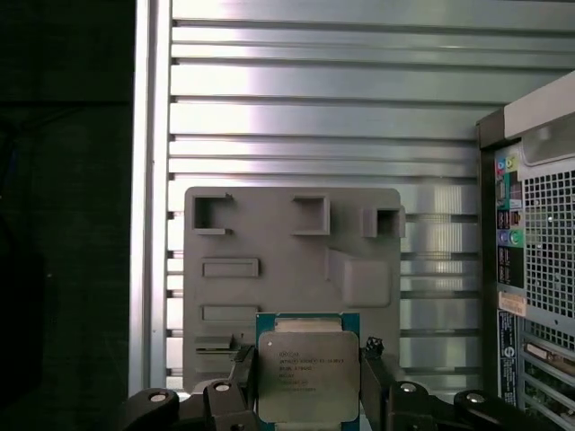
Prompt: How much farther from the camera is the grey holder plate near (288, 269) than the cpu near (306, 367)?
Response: 8.3 inches, approximately.

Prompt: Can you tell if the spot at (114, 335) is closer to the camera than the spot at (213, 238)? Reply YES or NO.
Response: NO

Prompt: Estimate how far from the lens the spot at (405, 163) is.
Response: Estimated at 14.6 inches.

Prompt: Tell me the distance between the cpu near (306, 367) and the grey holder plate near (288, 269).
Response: roughly 8.3 inches

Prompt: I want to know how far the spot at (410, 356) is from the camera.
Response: The camera is 14.5 inches from the spot at (410, 356).

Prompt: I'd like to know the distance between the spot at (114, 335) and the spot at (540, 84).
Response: The distance is about 50.5 inches.

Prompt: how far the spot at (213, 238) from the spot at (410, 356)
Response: 9.3 inches or so.

